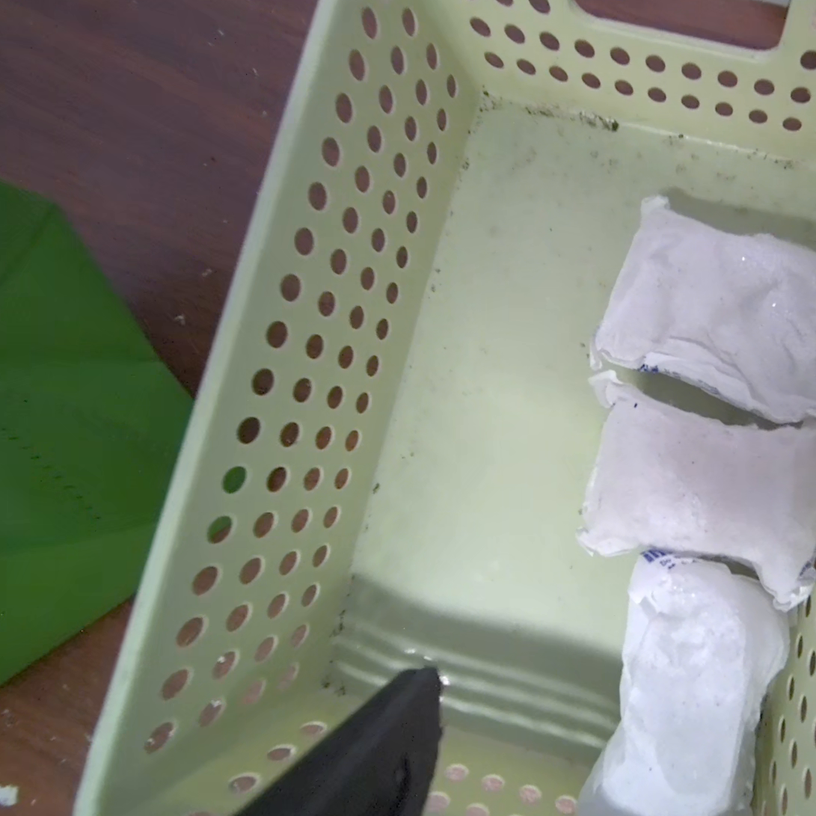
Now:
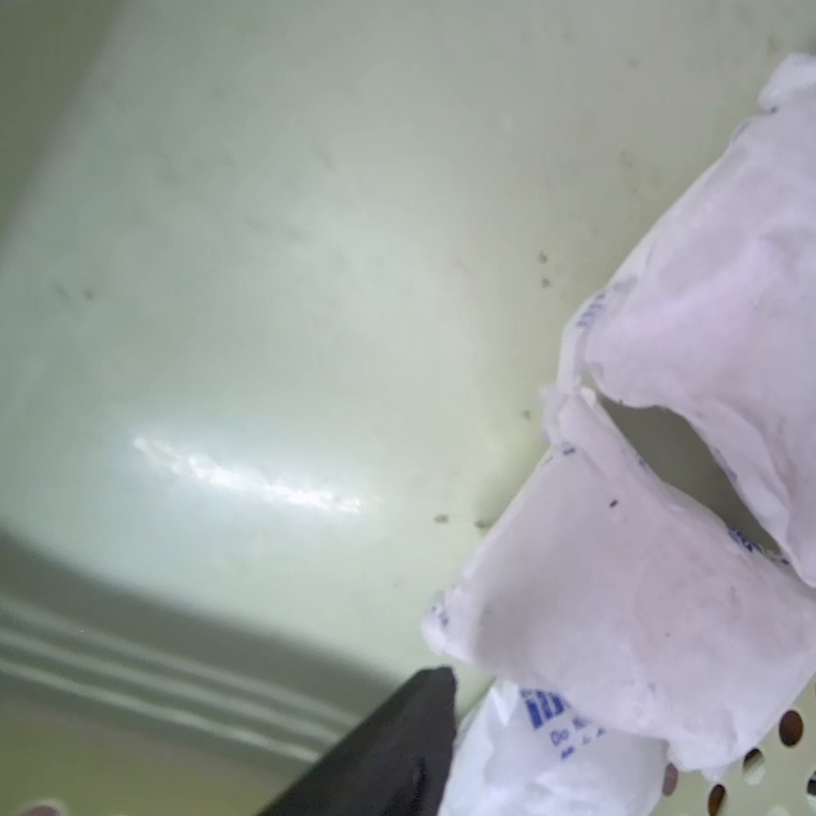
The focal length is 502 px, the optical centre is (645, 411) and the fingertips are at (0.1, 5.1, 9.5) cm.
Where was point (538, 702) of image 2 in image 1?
[649, 553]
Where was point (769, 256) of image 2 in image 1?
[653, 263]
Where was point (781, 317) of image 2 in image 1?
[676, 286]
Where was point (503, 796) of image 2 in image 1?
[646, 617]
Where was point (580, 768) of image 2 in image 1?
[684, 578]
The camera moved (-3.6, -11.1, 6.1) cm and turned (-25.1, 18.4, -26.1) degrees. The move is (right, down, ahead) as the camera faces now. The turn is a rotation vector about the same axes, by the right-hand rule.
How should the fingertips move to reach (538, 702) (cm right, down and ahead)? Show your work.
Same point in image 1: (649, 553)
Lens distortion: small
Without the rotation = (649, 553) rotated by (25.1, -18.4, 26.1) degrees = (472, 284)
Disparity in y = 284 − 702 = -418 px
Pixels from centre = 284 − 411 = -127 px
Depth = (focal length × move down − pixels from centre × move ahead) ÷ disparity = (502 × (-11.1) − (-127) × 6.1) ÷ (-418) = (-5572.2 − (-774.7)) ÷ (-418) = -4797.5 ÷ (-418) = 11.5 cm
Right of the camera ≈ -2.5 cm
Down from the camera ≈ 6.2 cm
Offset = (right, down, depth) − fingertips = (-2.5, 6.2, 11.5) − (0.1, 5.1, 9.5) = (-2.6, 1.1, 2.0) cm
If I closed now, would that point be between the fingertips? no
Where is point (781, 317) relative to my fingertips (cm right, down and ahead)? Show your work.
Same point in image 1: (676, 286)
Lens distortion: small
Without the rotation = (676, 286) rotated by (25.1, -18.4, 26.1) degrees = (629, 2)
Disparity in y = 2 − 317 = -315 px
Pixels from centre = 2 − 411 = -409 px
Depth = (focal length × move down − pixels from centre × move ahead) ÷ disparity = (502 × (-11.1) − (-409) × 6.1) ÷ (-315) = (-5572.2 − (-2494.9)) ÷ (-315) = -3077.3 ÷ (-315) = 9.8 cm
Right of the camera = (x − centre x) × depth ÷ focal length = (781 − 645) × 9.8 ÷ 502 = 2.7 cm
Down from the camera = (y − centre y) × depth ÷ focal length = (317 − 411) × 9.8 ÷ 502 = -1.8 cm
Offset = (right, down, depth) − fingertips = (2.7, -1.8, 9.8) − (0.1, 5.1, 9.5) = (2.6, -6.9, 0.3) cm
If I closed now, would that point be between the fingertips? no
